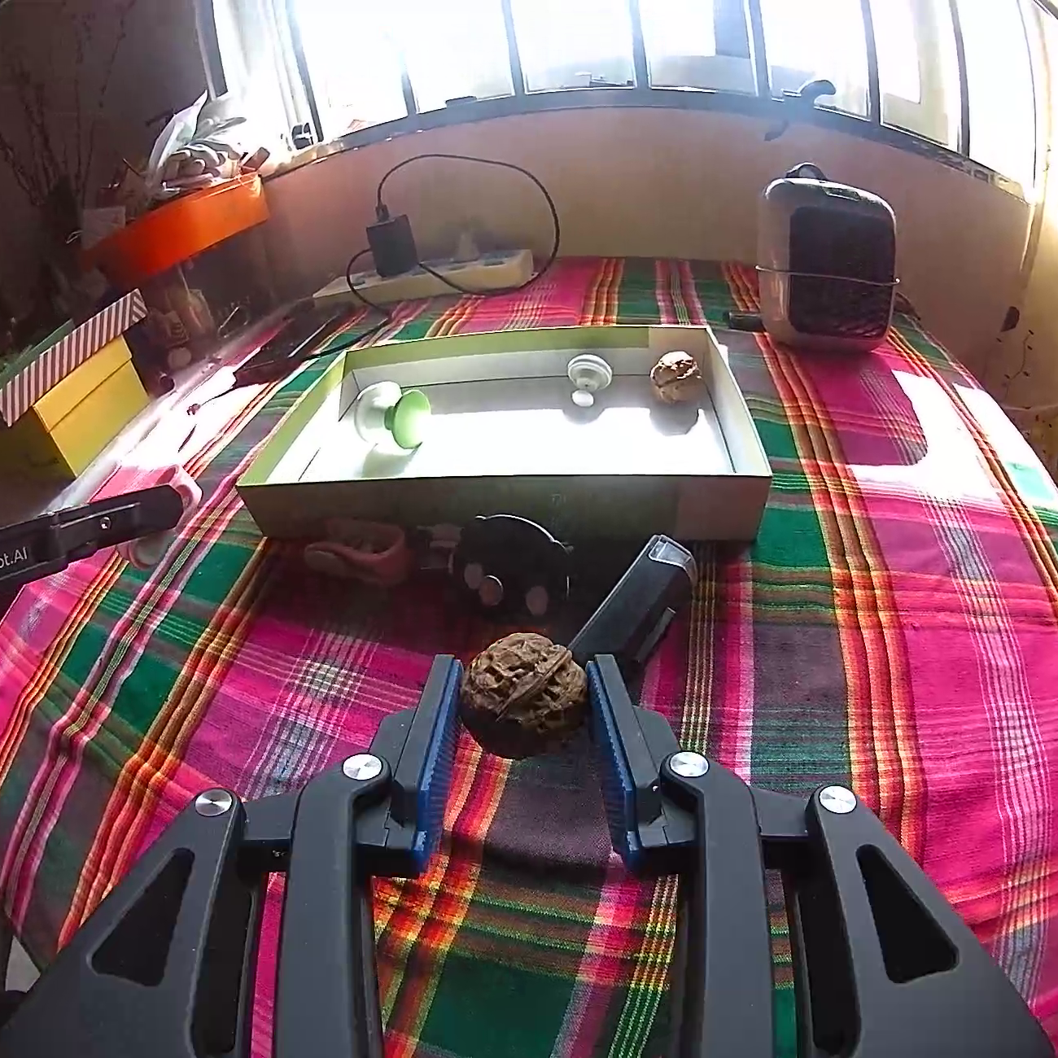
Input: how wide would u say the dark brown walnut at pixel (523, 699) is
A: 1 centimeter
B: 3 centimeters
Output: B
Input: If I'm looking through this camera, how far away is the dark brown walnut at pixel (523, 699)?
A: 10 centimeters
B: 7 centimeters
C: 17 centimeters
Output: A
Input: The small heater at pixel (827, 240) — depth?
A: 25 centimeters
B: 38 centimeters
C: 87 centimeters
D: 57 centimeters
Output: A
